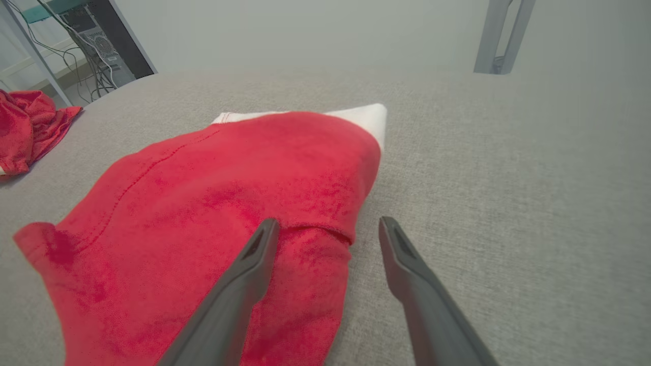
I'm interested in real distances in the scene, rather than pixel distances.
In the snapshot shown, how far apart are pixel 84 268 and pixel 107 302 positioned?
28 mm

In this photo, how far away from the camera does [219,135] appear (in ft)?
0.500

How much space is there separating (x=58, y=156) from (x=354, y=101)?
14.01 inches

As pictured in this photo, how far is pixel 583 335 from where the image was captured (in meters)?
0.096

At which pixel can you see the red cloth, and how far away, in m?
[229, 203], 0.115 m

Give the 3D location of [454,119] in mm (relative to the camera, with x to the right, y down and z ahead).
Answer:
(107, -69, 205)

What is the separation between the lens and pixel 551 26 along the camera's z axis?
409 mm

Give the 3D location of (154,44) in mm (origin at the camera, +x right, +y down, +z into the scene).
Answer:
(-534, -501, 775)

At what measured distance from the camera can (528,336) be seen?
0.100 m

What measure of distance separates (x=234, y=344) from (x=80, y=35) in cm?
192.5

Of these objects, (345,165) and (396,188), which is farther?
(396,188)

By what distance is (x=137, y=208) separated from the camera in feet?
0.419

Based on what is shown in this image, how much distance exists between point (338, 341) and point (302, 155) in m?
0.086

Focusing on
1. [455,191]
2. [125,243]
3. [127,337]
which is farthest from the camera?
[455,191]

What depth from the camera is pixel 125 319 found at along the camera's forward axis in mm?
99

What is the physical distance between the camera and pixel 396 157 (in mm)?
181

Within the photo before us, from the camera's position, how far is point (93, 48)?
128.2 centimetres
